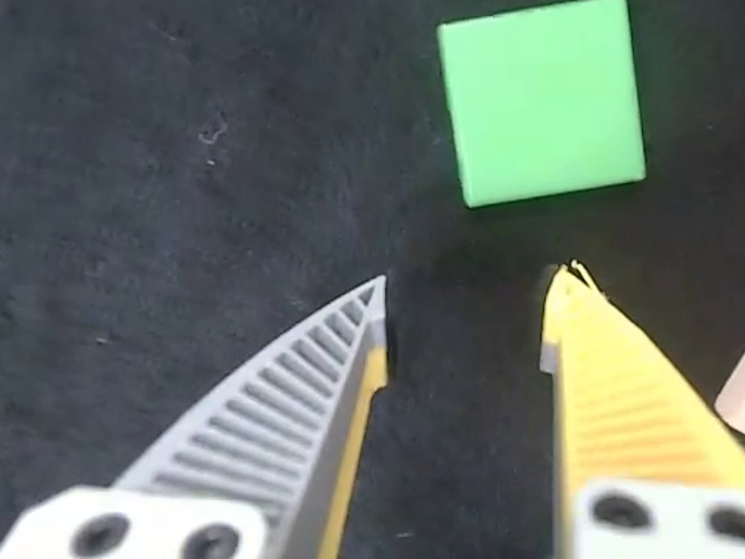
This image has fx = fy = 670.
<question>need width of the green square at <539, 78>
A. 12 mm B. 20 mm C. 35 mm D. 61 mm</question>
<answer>C.</answer>
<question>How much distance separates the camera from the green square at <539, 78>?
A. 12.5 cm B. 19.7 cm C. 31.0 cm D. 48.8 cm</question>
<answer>A.</answer>
